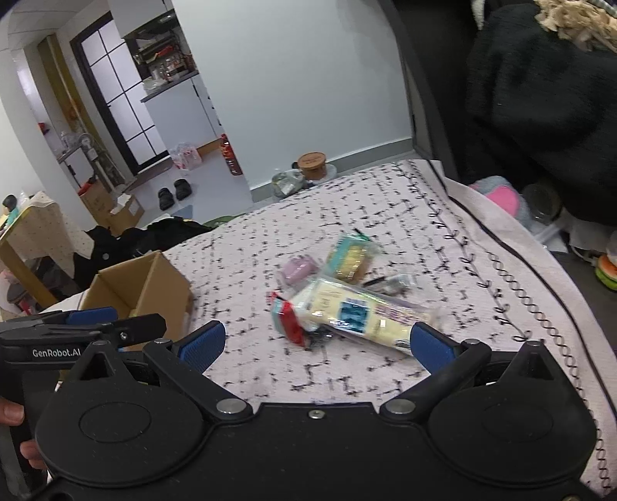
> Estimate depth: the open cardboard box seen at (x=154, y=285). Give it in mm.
Roughly 320 millimeters from the viewpoint.
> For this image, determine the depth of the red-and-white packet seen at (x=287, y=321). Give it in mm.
Its depth is about 276 millimeters.
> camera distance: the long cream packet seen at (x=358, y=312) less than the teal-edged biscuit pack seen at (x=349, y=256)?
Yes.
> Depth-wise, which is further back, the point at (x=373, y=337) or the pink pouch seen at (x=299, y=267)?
That would be the pink pouch seen at (x=299, y=267).
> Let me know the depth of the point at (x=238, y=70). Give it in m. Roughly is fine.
Roughly 1.08 meters.
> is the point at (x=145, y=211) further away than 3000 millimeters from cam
No.
